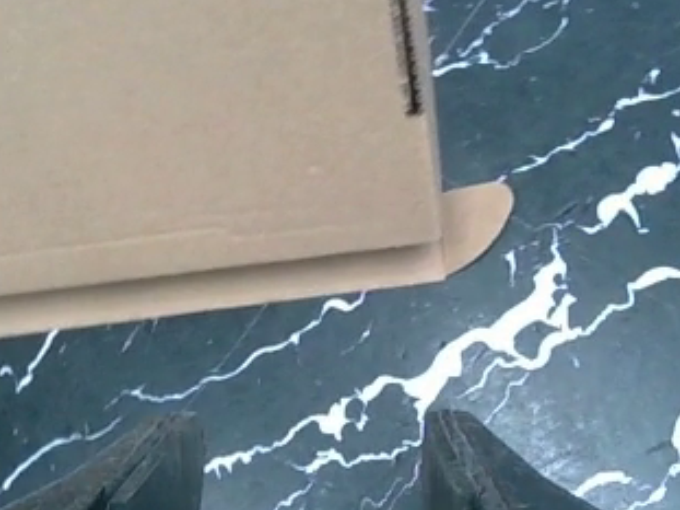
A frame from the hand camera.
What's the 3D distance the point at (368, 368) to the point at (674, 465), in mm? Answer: ~94 millimeters
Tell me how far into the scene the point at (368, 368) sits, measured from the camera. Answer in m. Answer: ~0.265 meters
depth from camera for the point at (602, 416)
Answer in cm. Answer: ~24.9 centimeters
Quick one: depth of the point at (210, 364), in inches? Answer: ~10.8 inches
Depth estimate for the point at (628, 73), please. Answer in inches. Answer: ~11.0 inches
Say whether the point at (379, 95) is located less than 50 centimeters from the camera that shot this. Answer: yes
